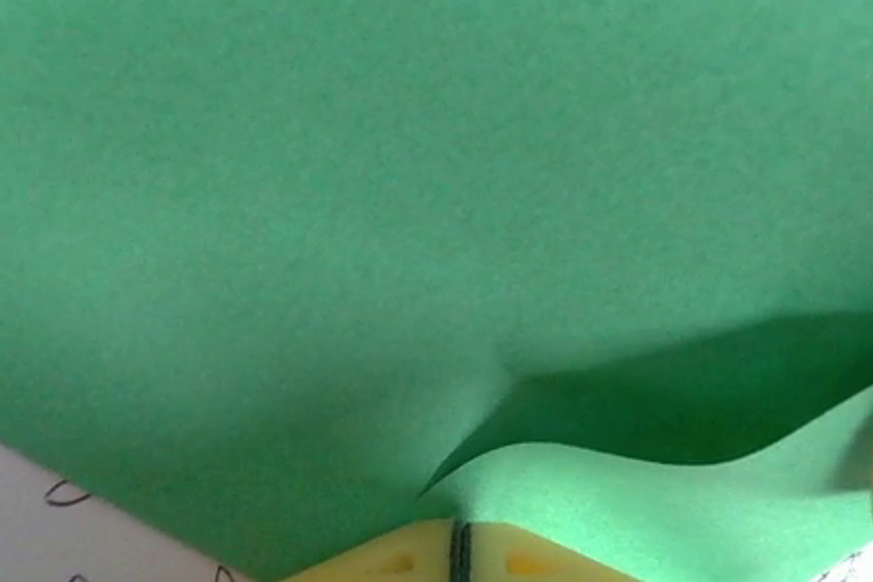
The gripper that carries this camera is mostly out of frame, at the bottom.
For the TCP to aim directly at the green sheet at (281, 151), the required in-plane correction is 2 centimetres left and 5 centimetres up.
